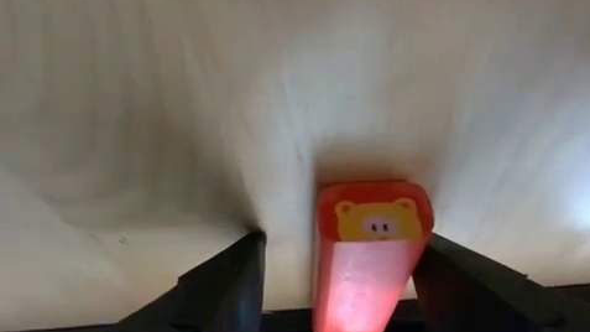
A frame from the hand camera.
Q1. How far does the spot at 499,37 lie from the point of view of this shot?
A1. I'd estimate 0.06m.

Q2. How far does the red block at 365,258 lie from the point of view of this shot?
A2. I'd estimate 0.09m.

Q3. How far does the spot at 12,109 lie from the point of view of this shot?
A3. I'd estimate 0.07m.

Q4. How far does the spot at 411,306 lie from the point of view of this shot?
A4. I'd estimate 0.14m.

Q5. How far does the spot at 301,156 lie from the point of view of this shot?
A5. I'd estimate 0.08m.

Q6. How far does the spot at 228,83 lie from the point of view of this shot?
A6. I'd estimate 0.07m.

